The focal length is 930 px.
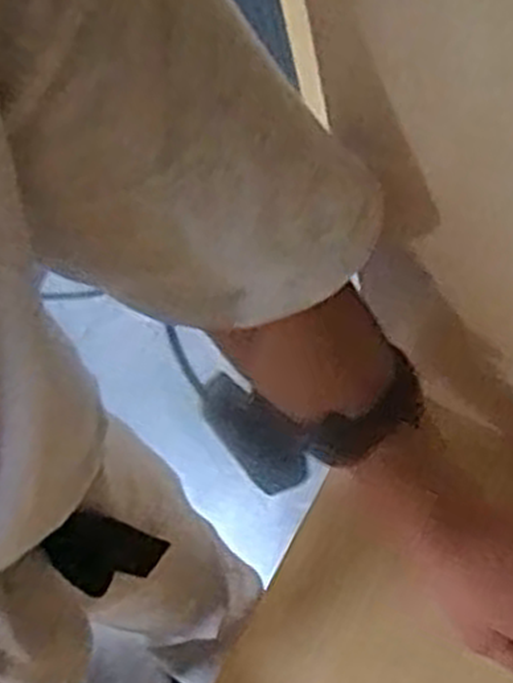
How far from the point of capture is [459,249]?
0.420 metres

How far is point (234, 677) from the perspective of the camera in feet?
1.907

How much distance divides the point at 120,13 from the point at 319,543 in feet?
1.335

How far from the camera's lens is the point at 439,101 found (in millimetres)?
336

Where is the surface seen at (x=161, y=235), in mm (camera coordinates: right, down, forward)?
(-31, -35, 331)

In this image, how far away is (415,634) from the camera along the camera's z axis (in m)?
0.572

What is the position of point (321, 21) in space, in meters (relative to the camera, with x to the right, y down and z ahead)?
(0.024, -0.110, 0.331)

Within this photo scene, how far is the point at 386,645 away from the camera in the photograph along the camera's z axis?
575mm

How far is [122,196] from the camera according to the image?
310 millimetres

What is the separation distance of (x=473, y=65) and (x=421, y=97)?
34mm

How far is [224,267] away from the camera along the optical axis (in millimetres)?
353

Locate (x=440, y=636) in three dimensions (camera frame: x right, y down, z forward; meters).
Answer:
(0.116, 0.187, 0.570)

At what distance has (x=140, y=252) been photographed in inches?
13.53

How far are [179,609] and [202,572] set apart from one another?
3.8cm

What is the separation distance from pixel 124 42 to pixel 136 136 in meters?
0.028

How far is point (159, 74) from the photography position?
278 millimetres
